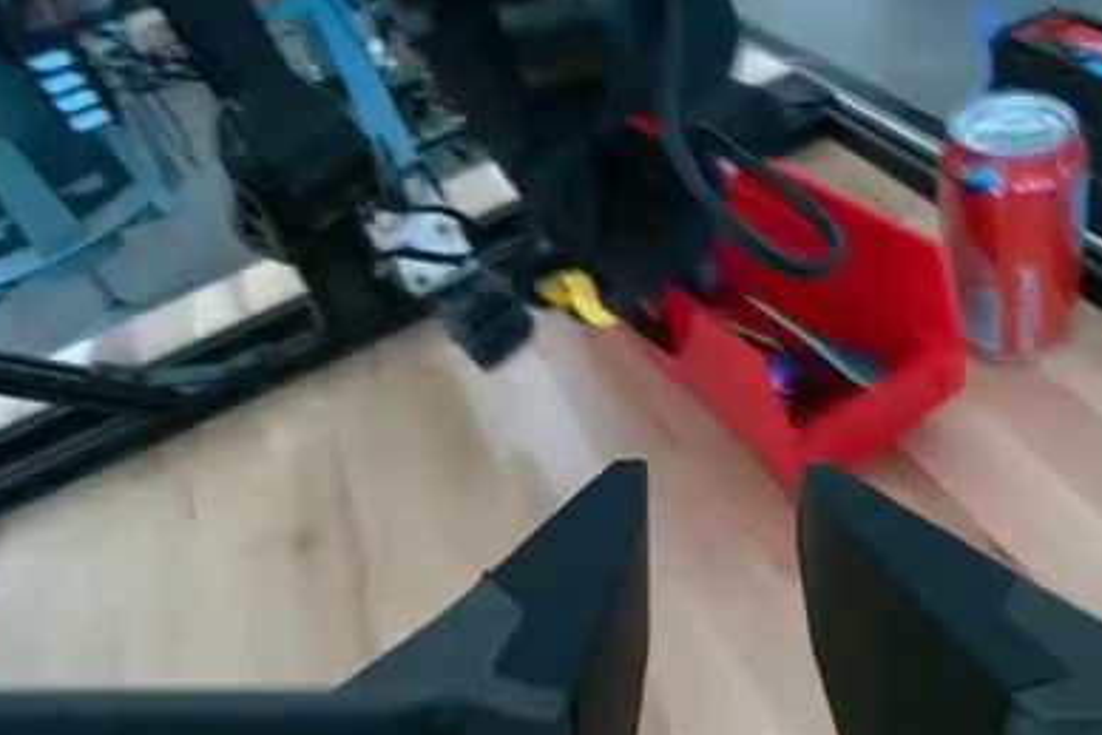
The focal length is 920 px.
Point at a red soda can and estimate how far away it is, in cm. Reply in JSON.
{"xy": [1018, 151], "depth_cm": 40.8}
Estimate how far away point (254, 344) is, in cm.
65.1
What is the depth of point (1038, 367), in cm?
47.0
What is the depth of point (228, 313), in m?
0.701
